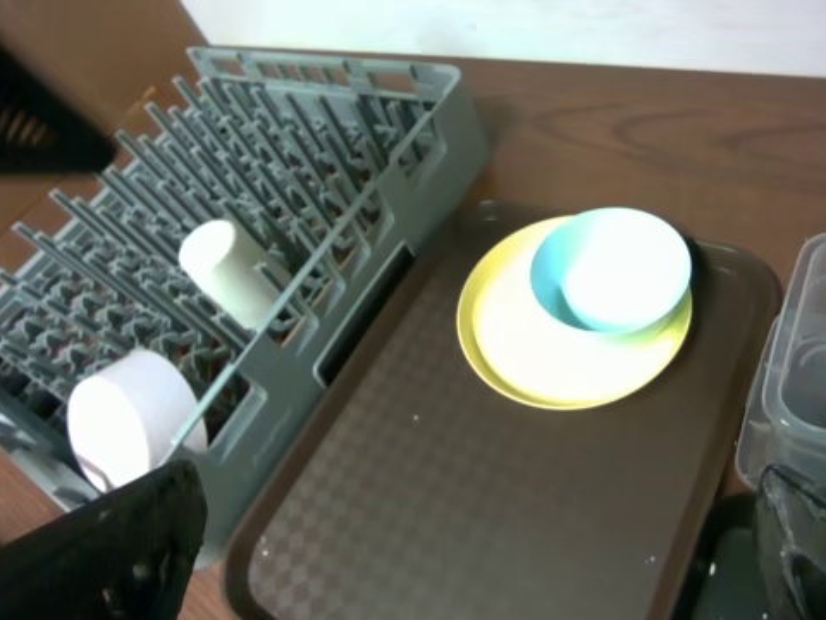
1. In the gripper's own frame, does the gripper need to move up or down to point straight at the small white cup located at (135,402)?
down
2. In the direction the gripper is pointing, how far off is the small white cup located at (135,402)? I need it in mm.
259
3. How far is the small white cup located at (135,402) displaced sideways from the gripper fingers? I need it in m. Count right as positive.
-0.243
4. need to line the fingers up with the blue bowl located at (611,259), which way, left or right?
right
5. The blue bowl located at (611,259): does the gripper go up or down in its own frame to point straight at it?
down
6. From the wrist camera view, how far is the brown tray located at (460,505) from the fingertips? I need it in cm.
32.0
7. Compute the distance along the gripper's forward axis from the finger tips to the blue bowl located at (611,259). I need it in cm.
37.4
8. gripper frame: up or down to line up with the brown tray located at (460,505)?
down
